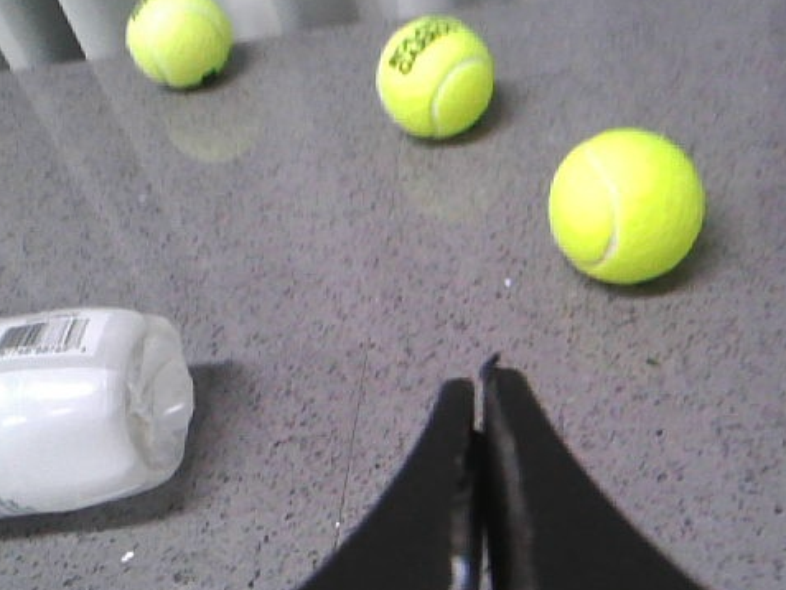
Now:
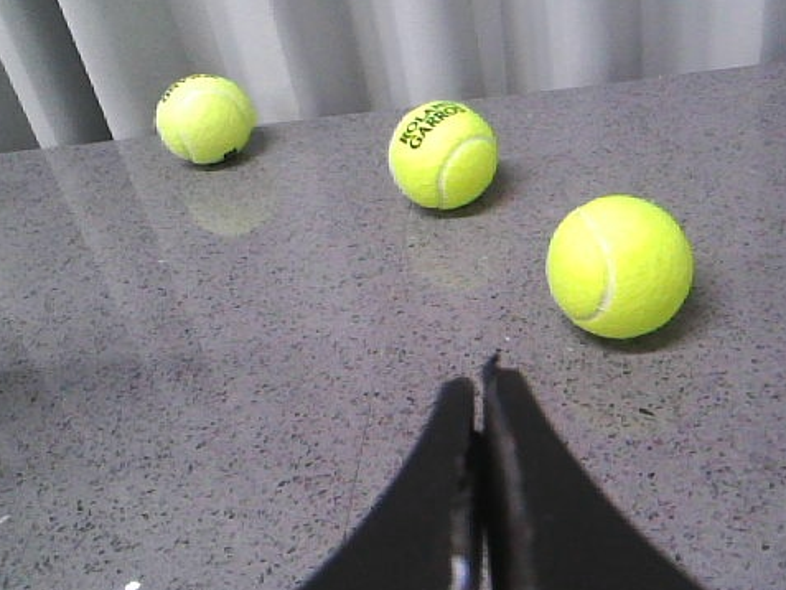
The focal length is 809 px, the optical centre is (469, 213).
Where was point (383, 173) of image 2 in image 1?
[372, 97]
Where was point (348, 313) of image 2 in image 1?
[340, 256]
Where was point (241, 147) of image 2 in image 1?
[220, 68]
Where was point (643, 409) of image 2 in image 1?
[650, 360]
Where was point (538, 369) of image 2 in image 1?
[539, 317]
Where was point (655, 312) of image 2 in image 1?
[663, 257]
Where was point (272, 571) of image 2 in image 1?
[270, 539]
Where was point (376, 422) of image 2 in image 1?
[372, 376]
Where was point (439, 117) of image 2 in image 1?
[429, 39]
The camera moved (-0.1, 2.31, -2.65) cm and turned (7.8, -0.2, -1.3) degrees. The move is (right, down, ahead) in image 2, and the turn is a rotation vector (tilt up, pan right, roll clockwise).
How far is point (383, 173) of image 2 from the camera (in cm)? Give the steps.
Match in image 1: (372, 97)
Lens distortion: small
Without the rotation = (372, 97) rotated by (-7.8, 0.2, 1.3) degrees = (377, 206)
Disparity in y = 206 − 173 = 33 px
Pixels from centre = 206 − 213 = -7 px
Depth = (focal length × move down − pixels from centre × move ahead) ÷ disparity = (809 × 2.31 − (-7) × (-2.65)) ÷ 33 = (1868.79 − 18.55) ÷ 33 = 1850.24 ÷ 33 = 56.1 cm
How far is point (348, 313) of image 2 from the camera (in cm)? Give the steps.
Match in image 1: (340, 256)
Lens distortion: small
Without the rotation = (340, 256) rotated by (-7.8, 0.2, 1.3) degrees = (339, 365)
Disparity in y = 365 − 313 = 52 px
Pixels from centre = 365 − 213 = 152 px
Depth = (focal length × move down − pixels from centre × move ahead) ÷ disparity = (809 × 2.31 − 152 × (-2.65)) ÷ 52 = (1868.79 − (-402.8)) ÷ 52 = 2271.59 ÷ 52 = 43.7 cm
